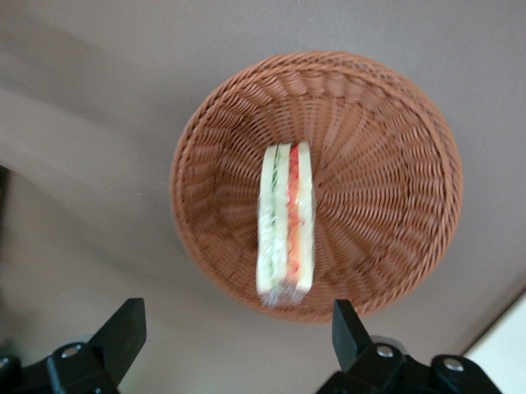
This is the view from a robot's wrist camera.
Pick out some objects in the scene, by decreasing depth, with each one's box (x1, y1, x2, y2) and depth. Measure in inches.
brown wicker basket: [171, 52, 463, 322], 13.7 in
wrapped sandwich: [256, 142, 315, 306], 11.0 in

